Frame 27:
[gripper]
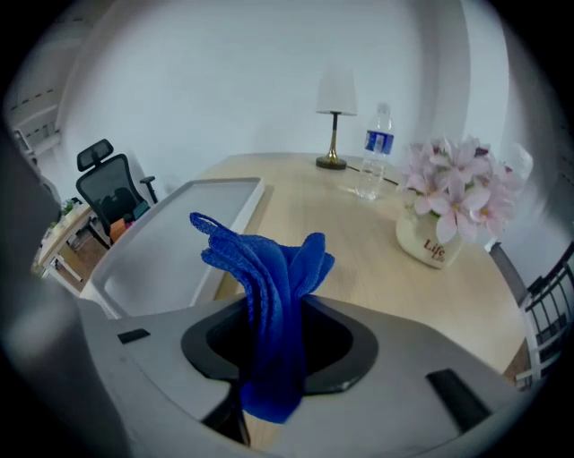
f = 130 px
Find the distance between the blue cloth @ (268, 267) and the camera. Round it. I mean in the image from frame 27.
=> The camera sees the blue cloth @ (268, 267) at a depth of 9 cm.
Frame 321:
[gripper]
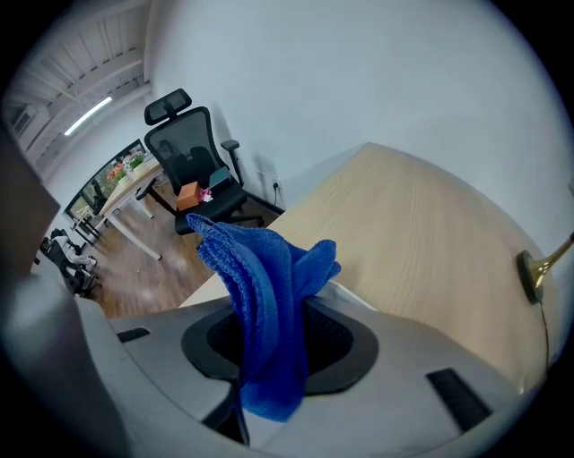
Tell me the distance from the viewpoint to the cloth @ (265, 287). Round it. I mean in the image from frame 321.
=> The depth of the cloth @ (265, 287) is 8 cm.
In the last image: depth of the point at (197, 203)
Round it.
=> Seen from the camera, the point at (197, 203) lies at a depth of 81 cm.
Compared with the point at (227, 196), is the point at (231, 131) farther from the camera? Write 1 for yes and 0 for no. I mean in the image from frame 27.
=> 1
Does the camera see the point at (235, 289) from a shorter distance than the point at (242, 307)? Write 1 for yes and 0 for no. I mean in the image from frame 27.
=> 0
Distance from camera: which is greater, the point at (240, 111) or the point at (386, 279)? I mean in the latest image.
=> Measured from the camera, the farther of the point at (240, 111) and the point at (386, 279) is the point at (240, 111).
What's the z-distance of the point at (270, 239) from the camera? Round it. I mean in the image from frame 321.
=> The distance from the camera to the point at (270, 239) is 10 cm.
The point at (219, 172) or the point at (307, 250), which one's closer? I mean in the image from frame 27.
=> Comparing the point at (307, 250) and the point at (219, 172), the smaller distance from the camera belongs to the point at (307, 250).
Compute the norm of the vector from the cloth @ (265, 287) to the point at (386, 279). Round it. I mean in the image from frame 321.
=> The distance of the cloth @ (265, 287) from the point at (386, 279) is about 14 cm.
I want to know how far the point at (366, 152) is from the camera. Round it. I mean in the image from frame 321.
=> The point at (366, 152) appears at a camera distance of 33 cm.
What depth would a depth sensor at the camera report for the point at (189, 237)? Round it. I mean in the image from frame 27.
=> By my estimate, the point at (189, 237) is 20 cm from the camera.
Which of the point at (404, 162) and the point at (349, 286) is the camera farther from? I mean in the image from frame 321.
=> From the camera's viewpoint, the farther of the point at (404, 162) and the point at (349, 286) is the point at (404, 162).
